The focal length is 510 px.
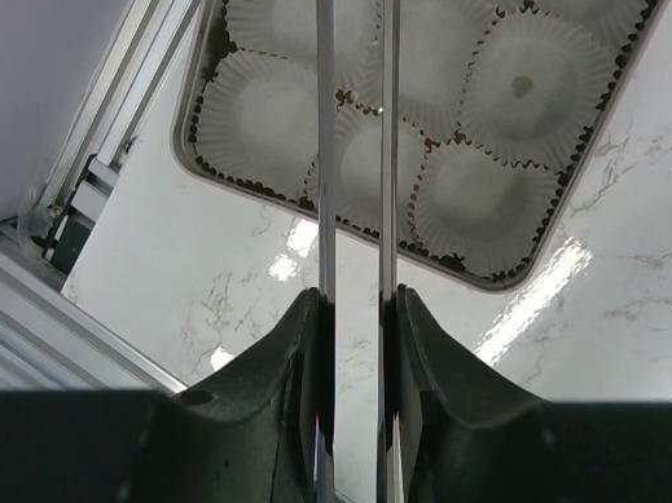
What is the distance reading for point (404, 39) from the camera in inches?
8.94

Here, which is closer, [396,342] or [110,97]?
[396,342]

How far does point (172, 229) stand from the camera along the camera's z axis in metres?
0.323

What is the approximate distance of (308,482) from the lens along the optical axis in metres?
0.109

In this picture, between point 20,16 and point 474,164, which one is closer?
point 474,164

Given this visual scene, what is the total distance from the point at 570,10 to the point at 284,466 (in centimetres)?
22.1

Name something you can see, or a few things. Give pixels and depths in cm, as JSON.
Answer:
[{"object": "frame rail", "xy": [86, 172], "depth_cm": 34.8}]

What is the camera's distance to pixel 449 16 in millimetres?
219

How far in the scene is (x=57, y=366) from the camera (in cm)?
37.4

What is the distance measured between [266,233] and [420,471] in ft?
0.753

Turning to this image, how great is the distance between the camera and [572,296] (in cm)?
27.8

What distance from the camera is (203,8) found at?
231 mm

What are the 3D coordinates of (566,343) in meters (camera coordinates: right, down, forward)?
(0.133, 0.053, 0.287)

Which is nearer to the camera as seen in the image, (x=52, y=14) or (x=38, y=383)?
(x=52, y=14)

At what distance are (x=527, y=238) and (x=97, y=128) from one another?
285mm

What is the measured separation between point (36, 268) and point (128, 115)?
0.129 meters

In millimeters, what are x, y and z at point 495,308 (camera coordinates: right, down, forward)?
(93, 33, 291)

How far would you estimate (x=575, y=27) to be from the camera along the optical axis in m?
0.213
